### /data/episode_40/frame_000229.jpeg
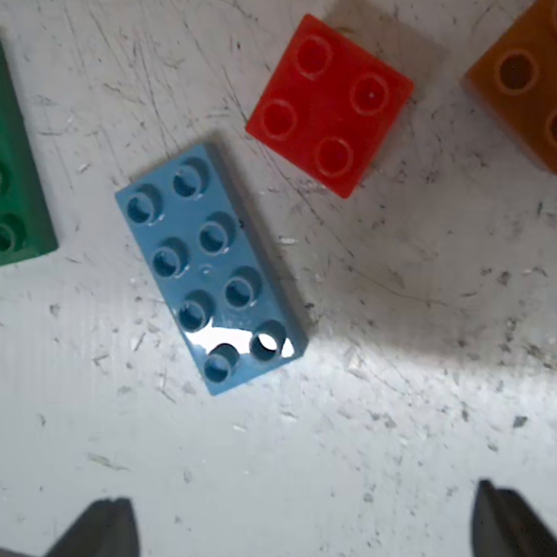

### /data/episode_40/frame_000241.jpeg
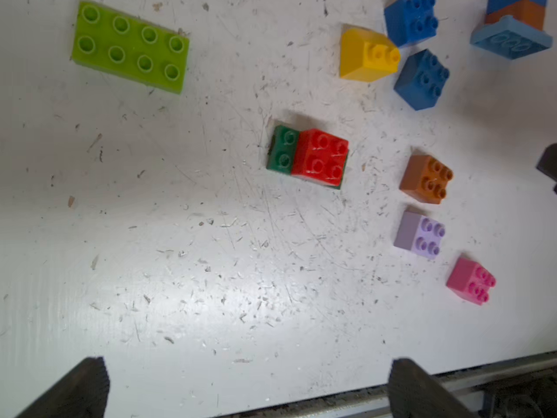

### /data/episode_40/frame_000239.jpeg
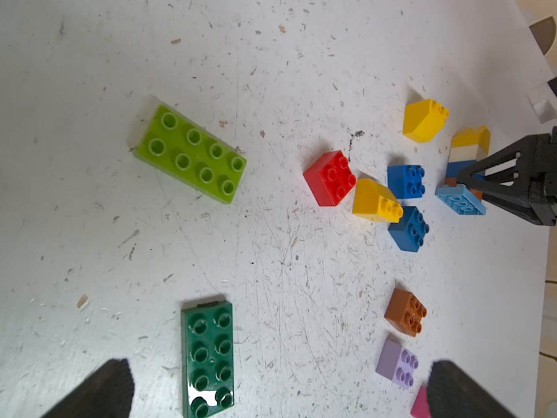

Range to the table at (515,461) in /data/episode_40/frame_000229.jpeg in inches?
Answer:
roughly 6.3 inches
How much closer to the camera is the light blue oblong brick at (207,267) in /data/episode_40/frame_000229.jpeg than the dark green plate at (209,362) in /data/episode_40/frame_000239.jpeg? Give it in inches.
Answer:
1.3 inches
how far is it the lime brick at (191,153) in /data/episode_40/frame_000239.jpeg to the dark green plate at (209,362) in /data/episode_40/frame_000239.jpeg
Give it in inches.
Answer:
roughly 4.8 inches
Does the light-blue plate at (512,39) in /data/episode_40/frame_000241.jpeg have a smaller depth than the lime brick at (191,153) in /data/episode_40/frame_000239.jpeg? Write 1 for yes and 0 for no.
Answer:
0
